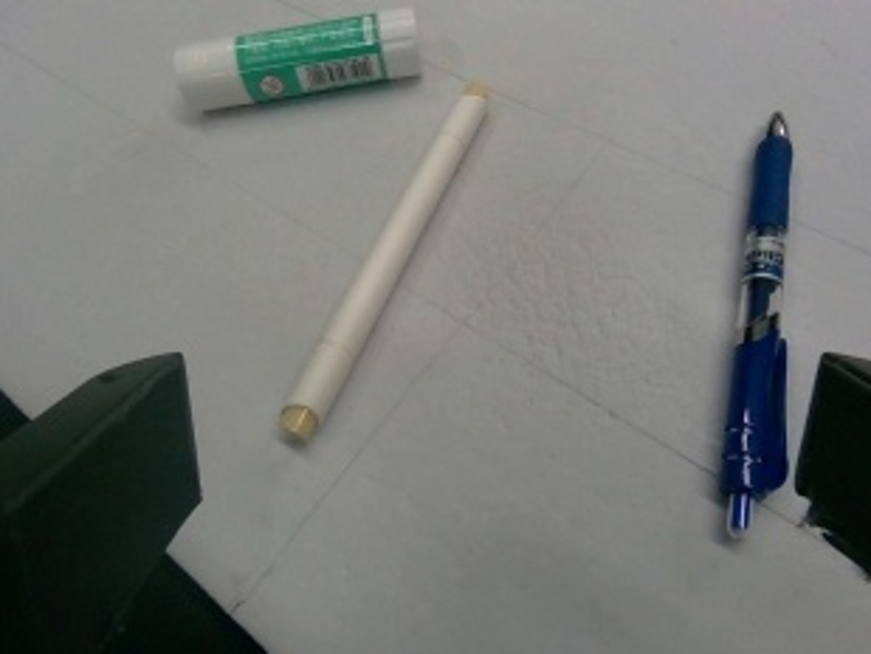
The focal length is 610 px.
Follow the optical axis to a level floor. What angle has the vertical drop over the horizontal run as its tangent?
62°.

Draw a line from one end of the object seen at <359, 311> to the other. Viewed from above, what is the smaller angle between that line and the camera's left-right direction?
66°.

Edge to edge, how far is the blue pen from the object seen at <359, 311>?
3.8 in.

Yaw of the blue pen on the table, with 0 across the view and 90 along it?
74°.

